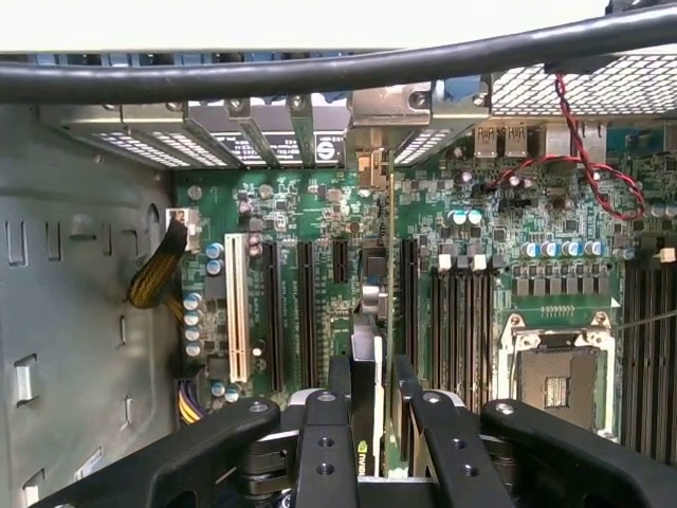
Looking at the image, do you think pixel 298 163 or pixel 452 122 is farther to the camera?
pixel 298 163

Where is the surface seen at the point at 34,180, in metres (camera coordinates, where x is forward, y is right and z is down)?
(0.133, -0.098, -0.025)

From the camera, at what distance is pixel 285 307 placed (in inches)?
9.90

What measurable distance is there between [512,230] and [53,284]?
236mm

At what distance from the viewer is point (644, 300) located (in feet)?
0.85

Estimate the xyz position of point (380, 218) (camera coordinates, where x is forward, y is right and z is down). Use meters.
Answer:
(0.251, 0.026, -0.024)

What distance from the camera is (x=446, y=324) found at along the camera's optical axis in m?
0.25

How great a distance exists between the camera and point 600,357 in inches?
10.38

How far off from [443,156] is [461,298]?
0.09 meters

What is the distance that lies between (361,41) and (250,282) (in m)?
0.18

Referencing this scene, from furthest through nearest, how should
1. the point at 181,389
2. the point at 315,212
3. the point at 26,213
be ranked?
the point at 315,212
the point at 181,389
the point at 26,213

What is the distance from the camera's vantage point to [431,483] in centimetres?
8.0

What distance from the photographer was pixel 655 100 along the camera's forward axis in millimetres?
190

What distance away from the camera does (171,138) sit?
0.16 meters

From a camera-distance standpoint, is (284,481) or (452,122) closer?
(284,481)

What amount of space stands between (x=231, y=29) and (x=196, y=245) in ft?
0.54

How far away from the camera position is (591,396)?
0.26 metres

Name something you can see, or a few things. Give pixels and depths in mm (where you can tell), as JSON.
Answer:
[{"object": "gpu", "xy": [367, 307]}, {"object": "empty CPU socket", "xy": [556, 381], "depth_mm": 261}, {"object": "black cable", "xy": [317, 73]}, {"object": "red wire", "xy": [592, 169]}]
